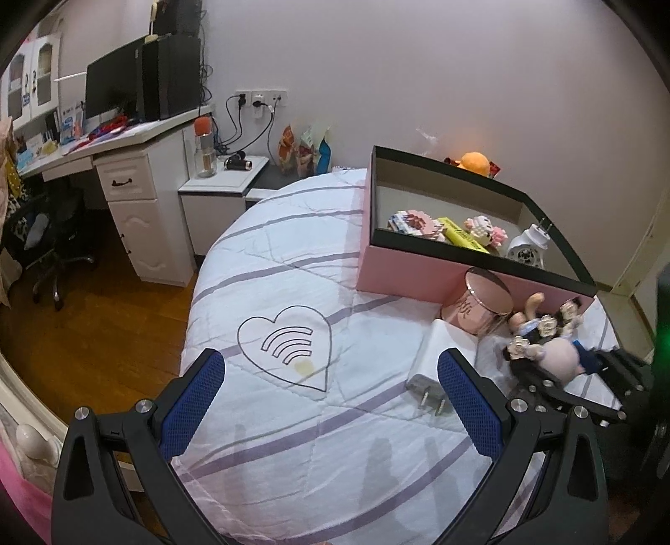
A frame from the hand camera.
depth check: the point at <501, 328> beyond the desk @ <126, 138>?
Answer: No.
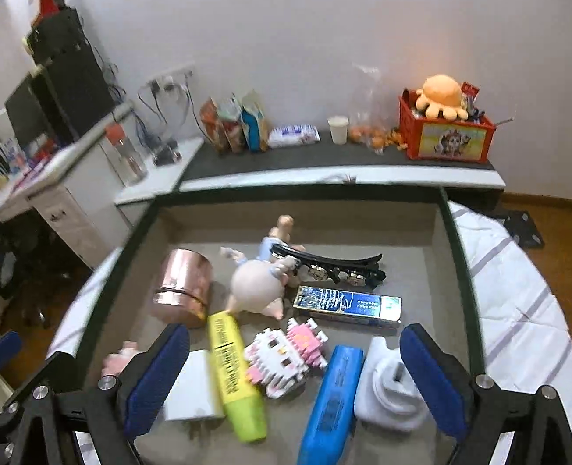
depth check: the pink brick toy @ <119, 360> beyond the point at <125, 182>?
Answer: No.
